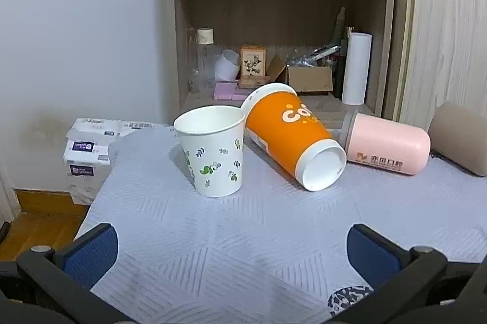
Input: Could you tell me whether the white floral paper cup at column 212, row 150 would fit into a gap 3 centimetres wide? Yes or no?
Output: No
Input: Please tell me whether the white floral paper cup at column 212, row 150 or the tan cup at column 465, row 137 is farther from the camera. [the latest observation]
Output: tan cup
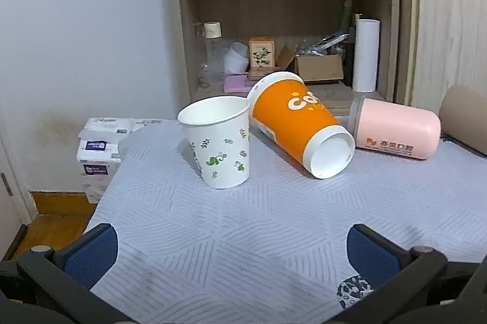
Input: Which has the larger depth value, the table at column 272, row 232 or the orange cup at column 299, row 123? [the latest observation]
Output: orange cup
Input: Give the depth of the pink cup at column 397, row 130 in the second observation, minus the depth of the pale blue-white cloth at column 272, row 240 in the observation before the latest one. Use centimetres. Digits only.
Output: 6.8
